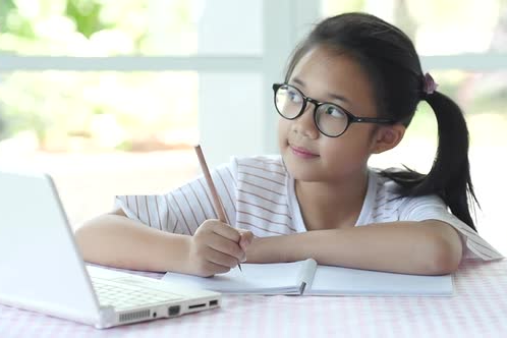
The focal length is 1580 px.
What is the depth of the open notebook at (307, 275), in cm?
185.6
